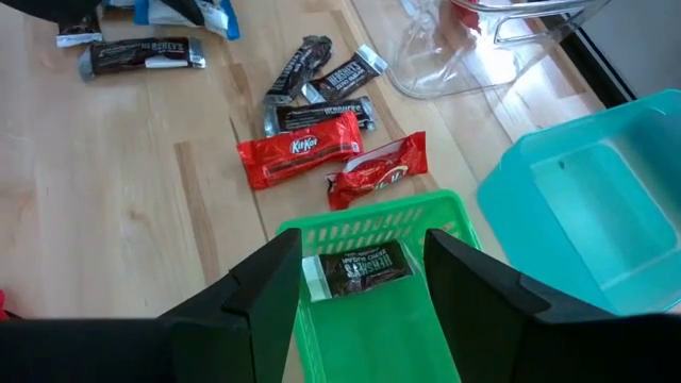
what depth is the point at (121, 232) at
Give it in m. About 0.223 meters.
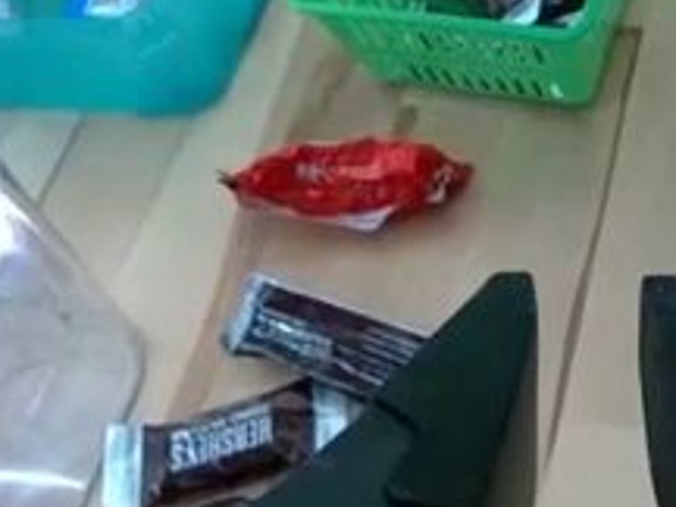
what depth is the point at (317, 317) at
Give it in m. About 0.338 meters.
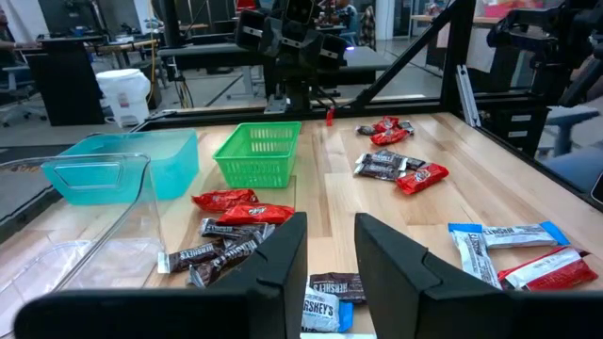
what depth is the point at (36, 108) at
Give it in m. About 4.153 meters.
